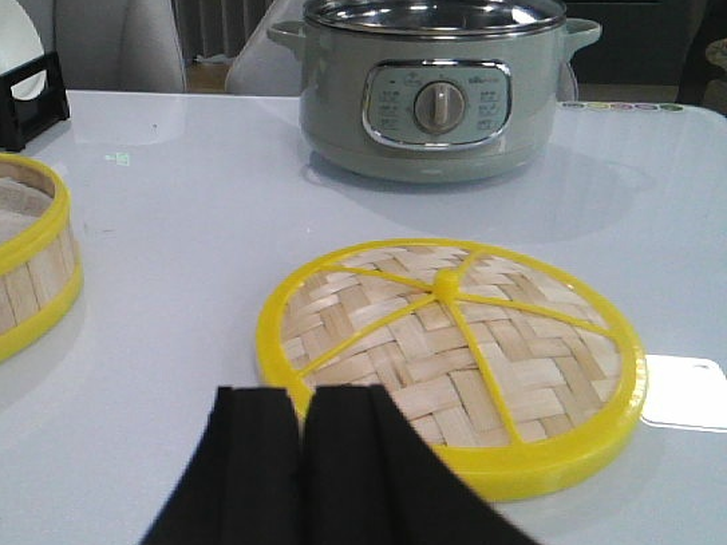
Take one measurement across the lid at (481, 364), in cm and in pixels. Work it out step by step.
Actual span ≈ 21.3 cm
Opposite edges: (289, 277), (630, 433)
Span in the image = sqrt((630 - 289)^2 + (433 - 277)^2) = 375 px
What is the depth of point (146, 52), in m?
0.94
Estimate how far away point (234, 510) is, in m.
0.08
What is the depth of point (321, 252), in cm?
50.6
